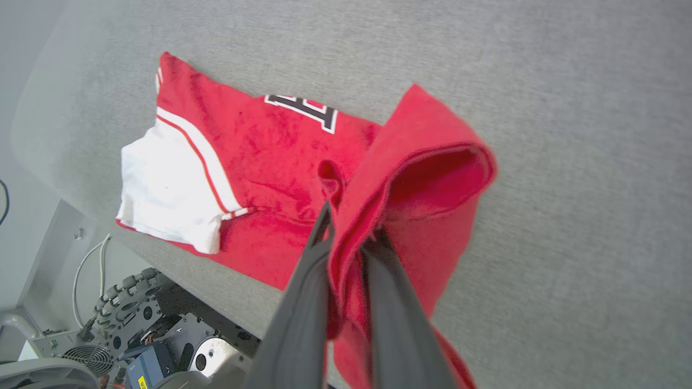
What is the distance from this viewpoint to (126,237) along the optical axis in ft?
0.929

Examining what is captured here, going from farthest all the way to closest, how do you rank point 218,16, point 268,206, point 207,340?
point 207,340
point 218,16
point 268,206

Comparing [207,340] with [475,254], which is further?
[207,340]

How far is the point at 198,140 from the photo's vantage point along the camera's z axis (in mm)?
230

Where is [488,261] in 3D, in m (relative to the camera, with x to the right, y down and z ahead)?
(0.090, 0.043, 0.164)

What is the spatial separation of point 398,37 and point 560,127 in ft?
0.428

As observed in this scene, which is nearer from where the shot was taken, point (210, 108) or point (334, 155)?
point (334, 155)

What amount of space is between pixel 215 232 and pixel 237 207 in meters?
0.029

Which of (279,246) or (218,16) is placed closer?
(279,246)

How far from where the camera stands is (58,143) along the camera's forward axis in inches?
13.73

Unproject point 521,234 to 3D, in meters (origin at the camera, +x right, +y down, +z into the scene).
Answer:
(0.109, 0.026, 0.160)

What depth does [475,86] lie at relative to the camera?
0.181 meters

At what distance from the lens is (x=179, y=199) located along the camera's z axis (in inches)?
8.98

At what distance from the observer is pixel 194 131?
234 mm

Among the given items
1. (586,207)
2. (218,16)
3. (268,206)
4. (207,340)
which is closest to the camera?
(586,207)

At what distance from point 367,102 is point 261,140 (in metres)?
0.089

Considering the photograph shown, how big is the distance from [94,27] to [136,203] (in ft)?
1.092

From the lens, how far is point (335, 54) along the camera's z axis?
0.219 meters

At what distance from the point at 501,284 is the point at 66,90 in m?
0.573

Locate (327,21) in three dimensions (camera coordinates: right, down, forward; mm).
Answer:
(-15, -150, 230)

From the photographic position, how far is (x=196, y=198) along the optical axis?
0.725 feet

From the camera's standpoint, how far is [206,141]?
226 mm
